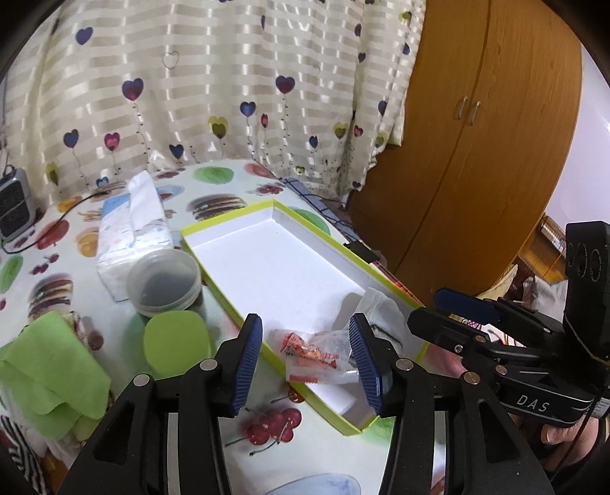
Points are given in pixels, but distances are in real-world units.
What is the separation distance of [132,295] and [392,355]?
0.183 meters

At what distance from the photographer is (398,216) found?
3.119 ft

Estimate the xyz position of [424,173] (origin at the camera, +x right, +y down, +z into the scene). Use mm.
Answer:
(469, -334, 788)

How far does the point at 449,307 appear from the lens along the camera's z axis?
0.539 ft

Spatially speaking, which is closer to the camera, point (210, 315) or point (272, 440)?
point (272, 440)

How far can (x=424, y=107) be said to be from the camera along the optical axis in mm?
677

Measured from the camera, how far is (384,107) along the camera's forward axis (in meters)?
0.710

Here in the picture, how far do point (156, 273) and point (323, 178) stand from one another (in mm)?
823

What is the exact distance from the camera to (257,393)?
6.72 inches

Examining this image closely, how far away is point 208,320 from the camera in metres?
0.212

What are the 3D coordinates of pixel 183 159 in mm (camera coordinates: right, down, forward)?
(-337, -276, 551)

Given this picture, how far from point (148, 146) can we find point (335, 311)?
2.072ft

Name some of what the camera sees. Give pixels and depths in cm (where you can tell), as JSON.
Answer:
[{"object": "small grey heater", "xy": [13, 208]}, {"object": "tissue pack", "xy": [130, 225], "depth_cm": 18.4}, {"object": "green cloth", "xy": [50, 373]}, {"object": "lidded clear jar", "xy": [164, 282]}, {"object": "wooden wardrobe", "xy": [477, 133], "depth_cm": 55.8}, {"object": "white sock", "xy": [381, 308], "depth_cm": 19.9}]

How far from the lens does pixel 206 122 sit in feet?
1.771

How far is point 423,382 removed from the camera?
0.064 m

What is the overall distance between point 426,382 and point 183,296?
166mm

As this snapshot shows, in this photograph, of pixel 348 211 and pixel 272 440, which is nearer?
pixel 272 440

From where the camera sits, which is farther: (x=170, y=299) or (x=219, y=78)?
(x=219, y=78)
